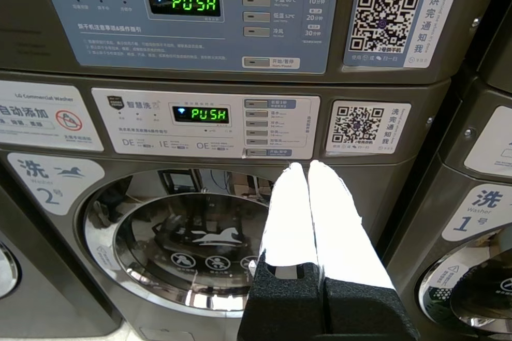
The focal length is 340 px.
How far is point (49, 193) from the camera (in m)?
0.569
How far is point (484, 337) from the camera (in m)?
0.864
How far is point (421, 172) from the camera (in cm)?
57.1
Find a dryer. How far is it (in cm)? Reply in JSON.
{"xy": [23, 293], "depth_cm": 87.7}
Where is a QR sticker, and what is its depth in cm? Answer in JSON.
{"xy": [384, 17], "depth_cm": 34.9}
